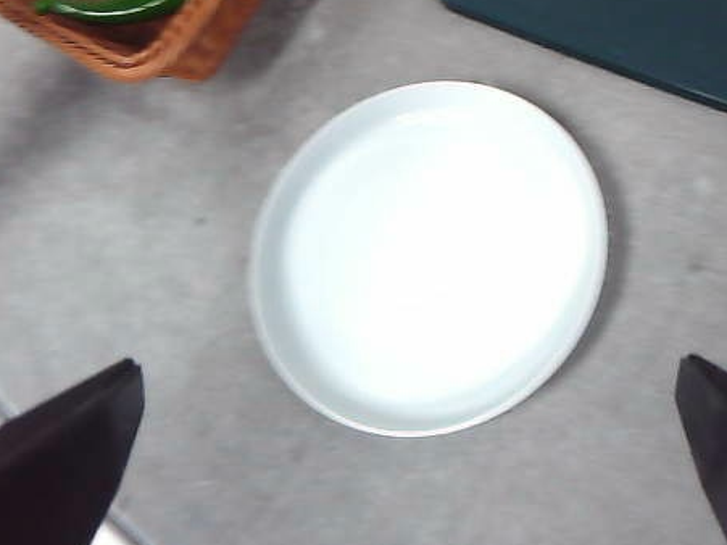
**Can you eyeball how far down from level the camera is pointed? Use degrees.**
about 62°

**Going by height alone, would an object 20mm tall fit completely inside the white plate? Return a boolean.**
false

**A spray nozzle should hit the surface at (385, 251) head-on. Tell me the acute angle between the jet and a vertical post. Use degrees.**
about 0°

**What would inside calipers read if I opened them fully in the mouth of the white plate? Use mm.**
about 180mm

